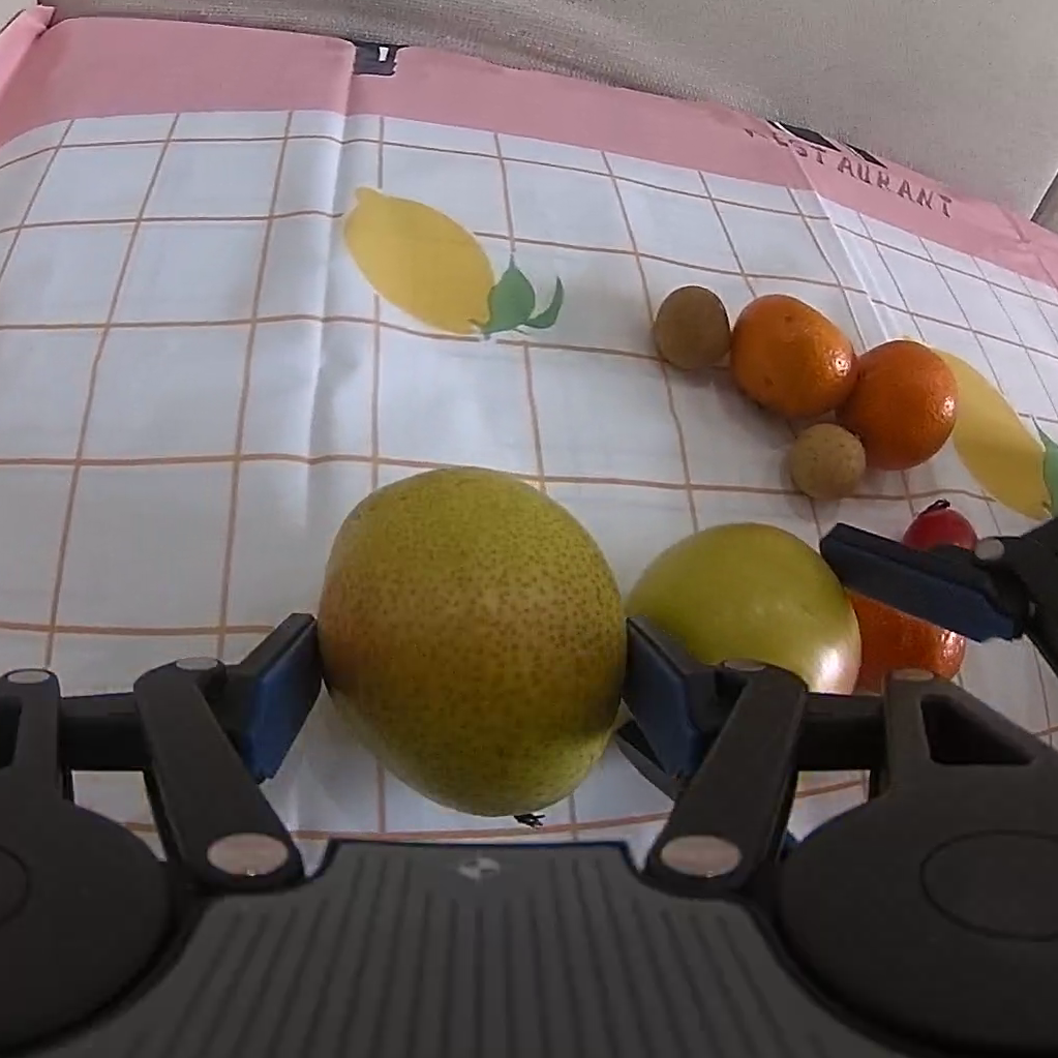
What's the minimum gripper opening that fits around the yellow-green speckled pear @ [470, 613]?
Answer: 5.4 cm.
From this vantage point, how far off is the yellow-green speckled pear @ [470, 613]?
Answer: 12.0 cm.
